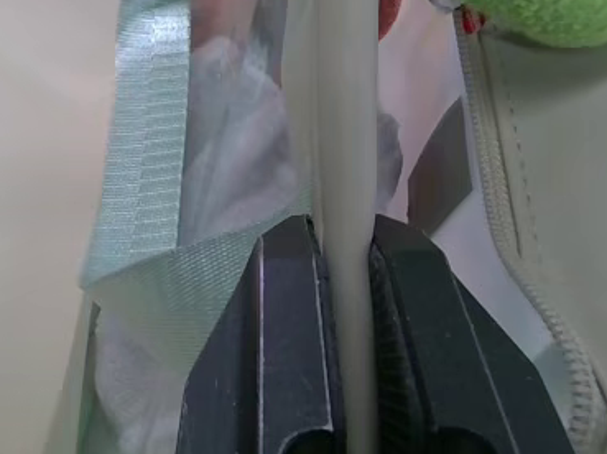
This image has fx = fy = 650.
Q1. Could you check which is nearer to the camera, the surface at (262, 272) or the surface at (560, 104)?
A1. the surface at (262, 272)

Q2. Can you measure the surface at (209, 421) to the surface at (347, 245)? Answer in cm.
A2. 2.8 cm

Q3. farther from camera: the surface at (362, 2) than the surface at (171, 255)? Reply YES or NO.
A3. NO

